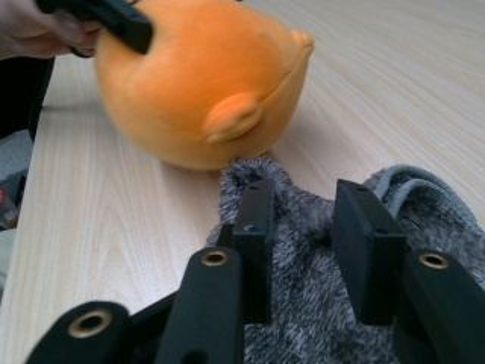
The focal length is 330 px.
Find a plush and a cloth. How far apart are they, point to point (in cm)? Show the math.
Plush: at (202, 84), depth: about 17.9 cm
Cloth: at (437, 220), depth: about 17.5 cm
Offset across the image: about 14.6 cm
Depth offset = 17.9 - 17.5 = 0.4 cm
Distance = sqrt(offset across the image^2 + depth offset^2) = sqrt(14.6^2 + 0.4^2) = 14.6 cm
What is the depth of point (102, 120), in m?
0.34
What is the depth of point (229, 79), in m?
0.18
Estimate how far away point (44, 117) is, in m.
0.36
